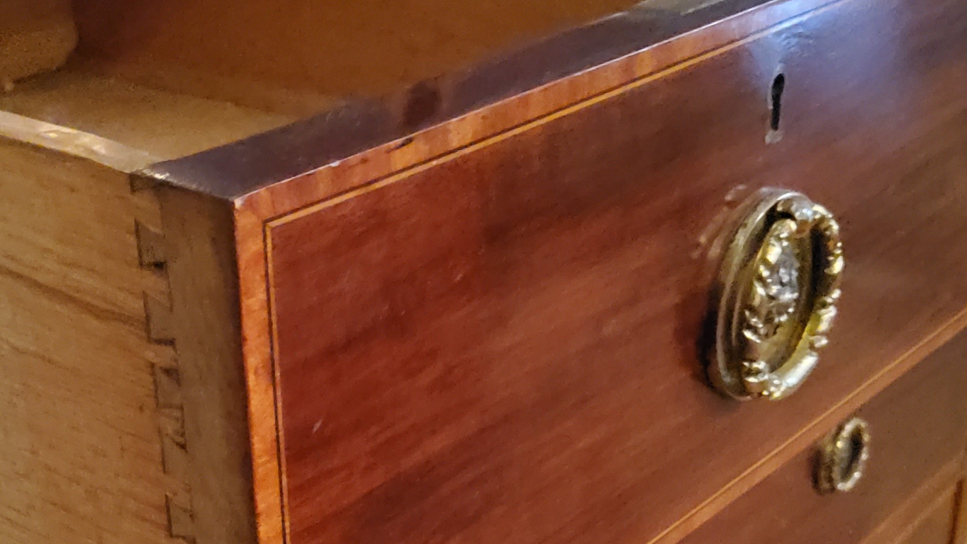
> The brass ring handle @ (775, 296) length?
78 millimeters.
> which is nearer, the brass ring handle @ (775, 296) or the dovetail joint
The dovetail joint.
